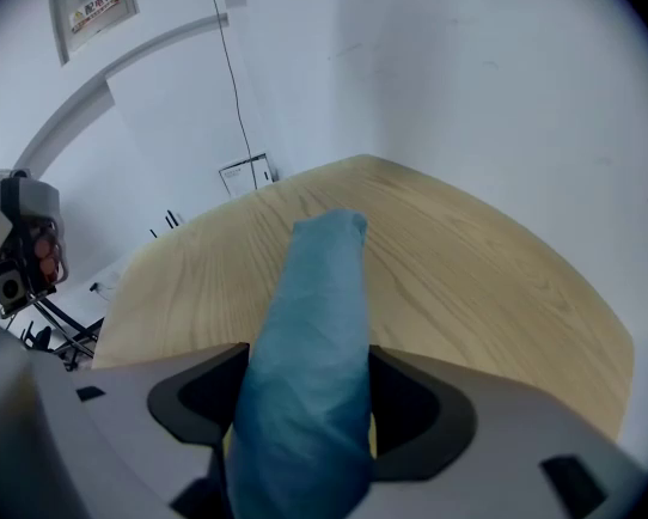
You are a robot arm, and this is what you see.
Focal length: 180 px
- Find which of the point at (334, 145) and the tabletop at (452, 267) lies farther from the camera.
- the point at (334, 145)
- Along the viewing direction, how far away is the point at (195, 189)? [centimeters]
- The depth is 89.6cm.
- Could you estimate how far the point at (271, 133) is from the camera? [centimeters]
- I'd say 84.9cm.
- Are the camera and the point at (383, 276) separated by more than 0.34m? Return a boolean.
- false
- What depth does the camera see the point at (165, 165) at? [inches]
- About 28.5in.
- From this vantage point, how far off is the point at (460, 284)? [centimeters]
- That's 15.2cm.
